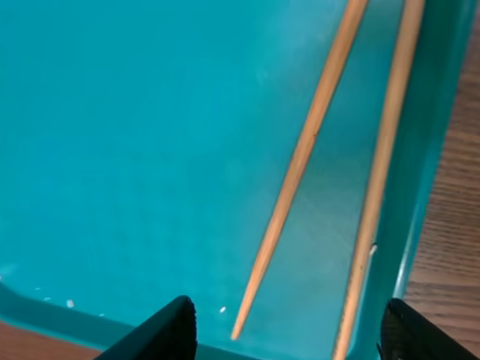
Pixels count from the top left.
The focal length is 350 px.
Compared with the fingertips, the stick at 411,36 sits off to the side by 1.8 in right.
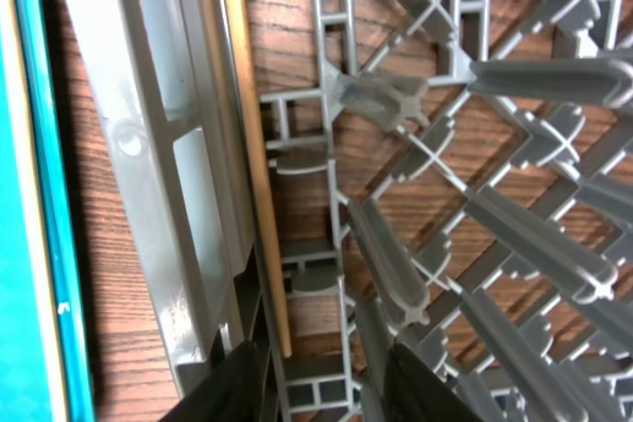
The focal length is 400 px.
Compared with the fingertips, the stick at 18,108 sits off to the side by 4.8 in left.
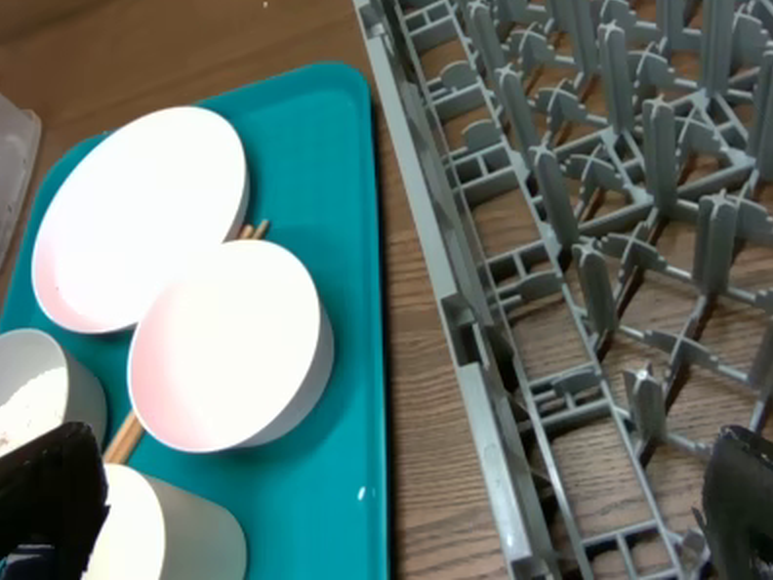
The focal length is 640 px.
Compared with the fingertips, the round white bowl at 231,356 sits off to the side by 4.1 in left.
